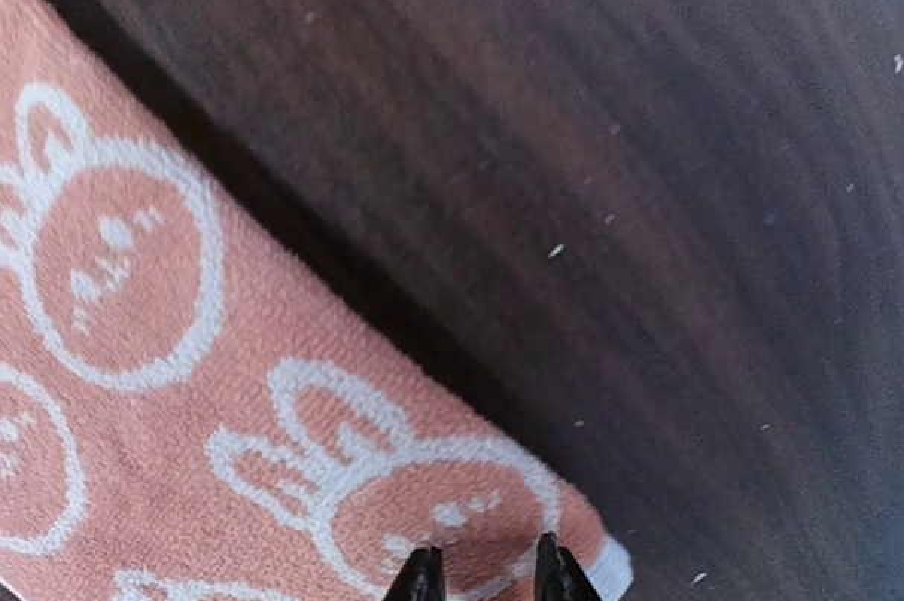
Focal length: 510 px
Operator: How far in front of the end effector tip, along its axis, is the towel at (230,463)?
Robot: 5 millimeters
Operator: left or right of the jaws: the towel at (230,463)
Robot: left
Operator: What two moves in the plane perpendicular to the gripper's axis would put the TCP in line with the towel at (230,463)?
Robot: left: 52 millimeters; up: 22 millimeters
